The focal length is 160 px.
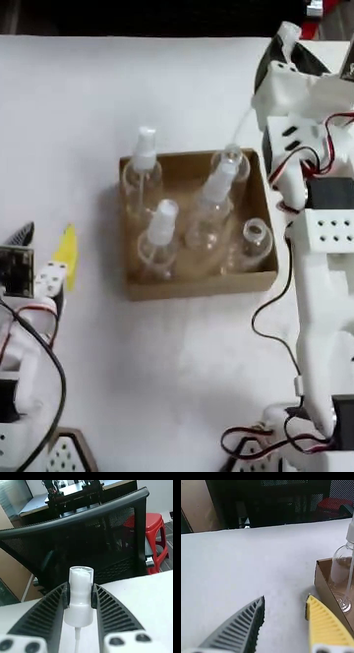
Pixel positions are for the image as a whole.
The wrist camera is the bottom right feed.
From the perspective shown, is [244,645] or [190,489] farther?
[190,489]

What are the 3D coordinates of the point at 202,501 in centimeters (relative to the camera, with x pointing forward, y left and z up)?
(127.6, 49.6, 49.7)

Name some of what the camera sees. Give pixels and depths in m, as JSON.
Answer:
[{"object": "capped bottle", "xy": [350, 567], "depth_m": 0.177}]

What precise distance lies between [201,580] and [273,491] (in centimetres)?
46.3

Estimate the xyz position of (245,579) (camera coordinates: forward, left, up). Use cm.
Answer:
(31.6, 4.1, -2.5)

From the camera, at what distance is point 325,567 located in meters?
0.254

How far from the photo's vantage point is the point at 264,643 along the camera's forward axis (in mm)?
215

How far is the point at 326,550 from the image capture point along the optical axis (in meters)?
0.356

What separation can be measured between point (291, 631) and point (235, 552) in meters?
0.241

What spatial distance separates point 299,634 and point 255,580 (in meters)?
0.130

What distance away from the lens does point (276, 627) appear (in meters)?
0.229

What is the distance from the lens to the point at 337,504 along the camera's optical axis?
638 millimetres

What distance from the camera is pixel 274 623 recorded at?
236 millimetres

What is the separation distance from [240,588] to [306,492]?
49.4 cm

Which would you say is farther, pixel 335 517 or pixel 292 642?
pixel 335 517

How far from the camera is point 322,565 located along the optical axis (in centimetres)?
25.0

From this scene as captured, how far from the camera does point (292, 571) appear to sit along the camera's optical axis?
31.6 centimetres
